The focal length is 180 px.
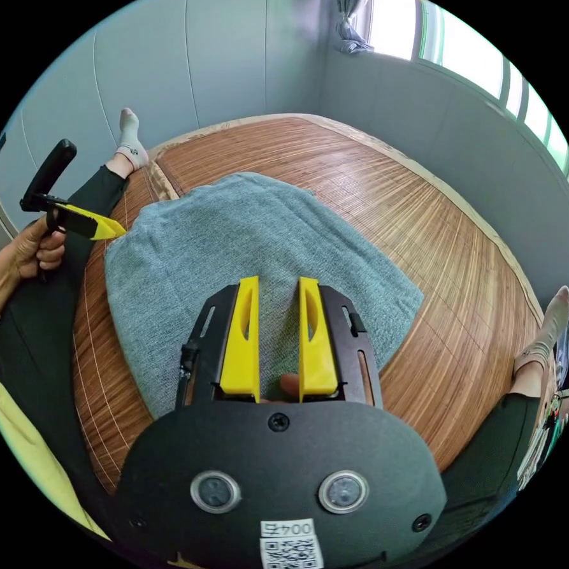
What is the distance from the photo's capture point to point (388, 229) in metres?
0.310

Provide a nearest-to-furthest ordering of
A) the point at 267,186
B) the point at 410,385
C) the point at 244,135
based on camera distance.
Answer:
the point at 410,385 → the point at 267,186 → the point at 244,135

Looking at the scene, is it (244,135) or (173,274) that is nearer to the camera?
(173,274)

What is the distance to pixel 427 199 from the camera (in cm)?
39.1

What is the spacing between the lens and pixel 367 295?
0.187 meters

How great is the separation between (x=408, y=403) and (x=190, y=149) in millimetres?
856

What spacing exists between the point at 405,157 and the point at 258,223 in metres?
0.768

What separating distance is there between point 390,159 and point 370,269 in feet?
1.983

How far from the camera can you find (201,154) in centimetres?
44.5

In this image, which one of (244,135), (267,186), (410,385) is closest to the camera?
(410,385)

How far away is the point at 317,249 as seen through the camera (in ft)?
0.731

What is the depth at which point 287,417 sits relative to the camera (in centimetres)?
4.6

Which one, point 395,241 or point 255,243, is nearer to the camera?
point 255,243

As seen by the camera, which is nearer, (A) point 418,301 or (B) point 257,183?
(A) point 418,301

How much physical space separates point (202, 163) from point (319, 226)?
0.421 m

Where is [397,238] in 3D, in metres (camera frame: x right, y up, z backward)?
(0.218, 0.089, -0.300)

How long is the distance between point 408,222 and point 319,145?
40.4 centimetres

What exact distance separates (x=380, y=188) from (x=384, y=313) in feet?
1.242

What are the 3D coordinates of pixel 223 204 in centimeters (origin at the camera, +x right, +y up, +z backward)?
(-9.2, 12.1, -24.7)

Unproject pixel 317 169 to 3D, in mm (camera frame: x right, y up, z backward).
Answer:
(86, 299, -406)

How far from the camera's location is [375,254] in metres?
0.218

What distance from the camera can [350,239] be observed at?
0.229 metres

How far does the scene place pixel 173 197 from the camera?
32.9cm
